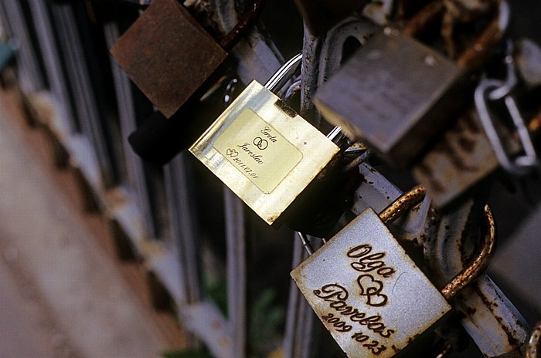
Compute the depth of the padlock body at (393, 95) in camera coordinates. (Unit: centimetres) Roughly 29.6 centimetres.
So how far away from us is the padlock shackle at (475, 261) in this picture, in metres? The depth is 0.362 metres.
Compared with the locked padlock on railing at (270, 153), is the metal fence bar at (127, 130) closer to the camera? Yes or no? No.
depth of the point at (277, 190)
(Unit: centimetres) 38.2 centimetres from the camera.
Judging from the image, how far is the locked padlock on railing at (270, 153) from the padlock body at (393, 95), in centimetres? The distance is about 10.0 centimetres.
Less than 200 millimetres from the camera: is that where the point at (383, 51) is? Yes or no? No.
